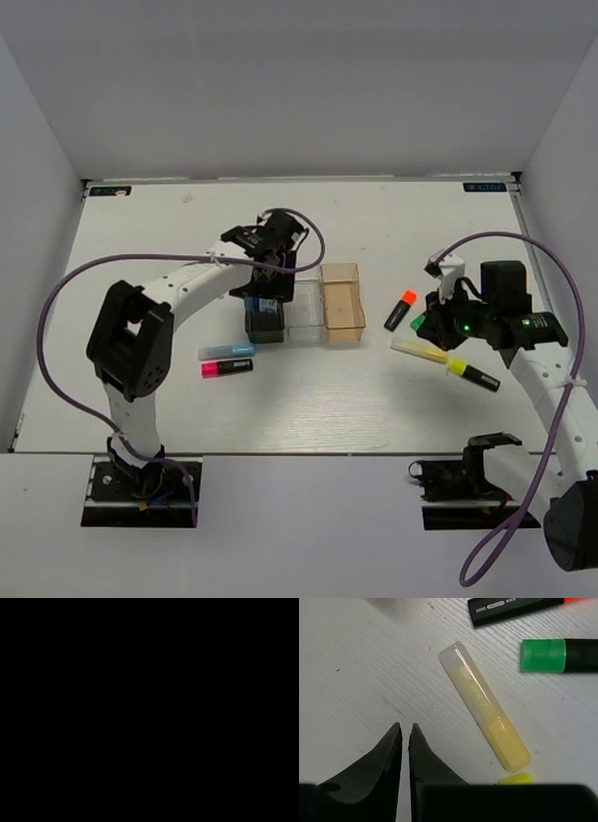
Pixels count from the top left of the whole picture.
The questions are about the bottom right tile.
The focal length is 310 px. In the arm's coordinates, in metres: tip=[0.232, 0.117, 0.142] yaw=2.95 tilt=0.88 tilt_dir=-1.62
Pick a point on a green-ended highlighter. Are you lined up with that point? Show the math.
Green-ended highlighter: at (594, 654)
Where the gripper would land if it went straight down: (437, 710)
Offset right in the picture ≈ 0.125 m
Offset up in the picture ≈ 0.046 m
Picture right, in the arm's axes = (cos(yaw), sin(yaw)) = (cos(2.95), sin(2.95)) = (-0.982, 0.190)
Picture up, in the arm's axes = (-sin(yaw), cos(yaw)) = (-0.190, -0.982)
Move = offset right * picture right + offset up * picture up = 0.125 * (-0.982, 0.190) + 0.046 * (-0.190, -0.982) = (-0.131, -0.021) m
Target = tip + move = (0.232, 0.117) + (-0.131, -0.021) = (0.101, 0.096) m
Distance to move = sqrt((-0.131)^2 + (-0.021)^2) = 0.133 m
Lined up (within 0.02 m)? 0.133 >= 0.02, so no
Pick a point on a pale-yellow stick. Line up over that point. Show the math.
Pale-yellow stick: at (484, 703)
Where the gripper would land if it went straight down: (437, 710)
Offset right in the picture ≈ 0.040 m
Offset up in the picture ≈ 0.007 m
Picture right, in the arm's axes = (cos(yaw), sin(yaw)) = (cos(2.95), sin(2.95)) = (-0.982, 0.190)
Picture up, in the arm's axes = (-sin(yaw), cos(yaw)) = (-0.190, -0.982)
Move = offset right * picture right + offset up * picture up = 0.040 * (-0.982, 0.190) + 0.007 * (-0.190, -0.982) = (-0.041, 0.001) m
Target = tip + move = (0.232, 0.117) + (-0.041, 0.001) = (0.191, 0.118) m
Distance to move = sqrt((-0.041)^2 + 0.001^2) = 0.041 m
Lined up before the move (within 0.02 m)? 0.041 >= 0.02, so no
